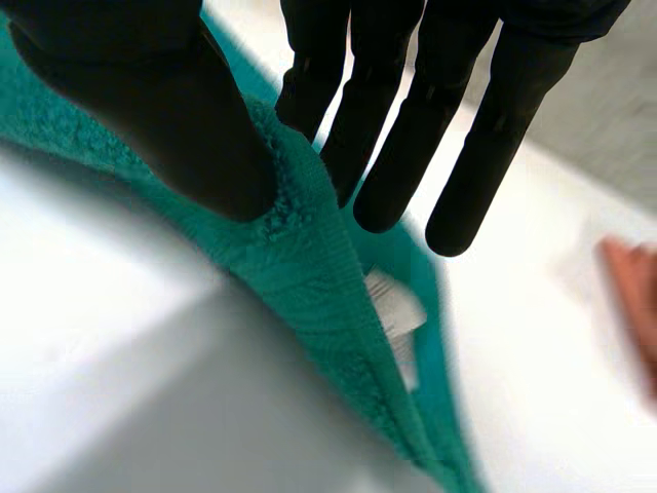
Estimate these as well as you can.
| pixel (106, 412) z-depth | 12.6 centimetres. |
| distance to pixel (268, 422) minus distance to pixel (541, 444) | -3.7 centimetres. |
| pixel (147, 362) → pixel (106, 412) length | 2.0 centimetres. |
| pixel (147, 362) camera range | 14.1 centimetres. |
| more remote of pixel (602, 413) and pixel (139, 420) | Pixel (602, 413). |
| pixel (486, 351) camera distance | 20.7 centimetres. |
